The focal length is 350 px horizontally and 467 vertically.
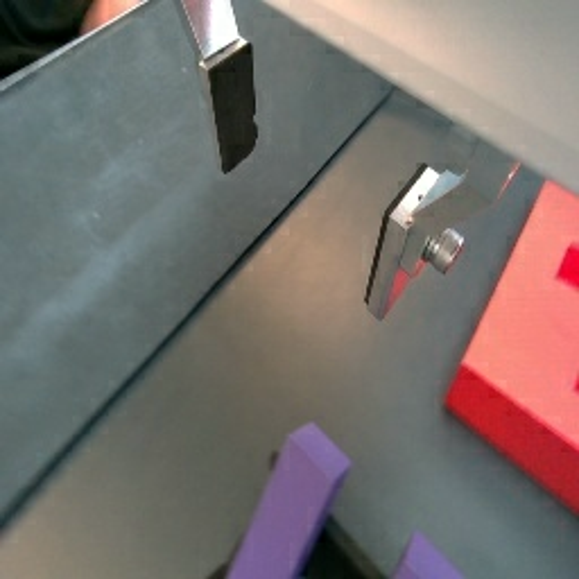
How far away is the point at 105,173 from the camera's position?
0.32 metres

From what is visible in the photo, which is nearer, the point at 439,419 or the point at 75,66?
the point at 439,419

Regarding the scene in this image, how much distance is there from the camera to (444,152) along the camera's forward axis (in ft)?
1.43

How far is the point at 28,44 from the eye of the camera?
1.889ft

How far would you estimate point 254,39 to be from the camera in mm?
403

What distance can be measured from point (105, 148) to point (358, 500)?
313 millimetres

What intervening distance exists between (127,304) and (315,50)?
1.063 ft

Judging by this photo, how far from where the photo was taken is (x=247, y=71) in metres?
0.15

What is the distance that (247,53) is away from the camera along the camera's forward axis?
14.8cm

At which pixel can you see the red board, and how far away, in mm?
(532,363), 242 mm

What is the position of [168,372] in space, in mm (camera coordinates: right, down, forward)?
(-105, 57, 322)

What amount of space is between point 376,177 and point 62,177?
1.079 ft

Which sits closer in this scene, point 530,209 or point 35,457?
point 35,457

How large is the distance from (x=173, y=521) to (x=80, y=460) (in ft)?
0.30

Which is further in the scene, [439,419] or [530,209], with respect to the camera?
[530,209]

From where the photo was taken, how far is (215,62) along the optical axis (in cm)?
14.1

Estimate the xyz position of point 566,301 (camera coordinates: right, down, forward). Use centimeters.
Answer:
(21.3, 0.7, 26.2)

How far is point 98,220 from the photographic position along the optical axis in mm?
314
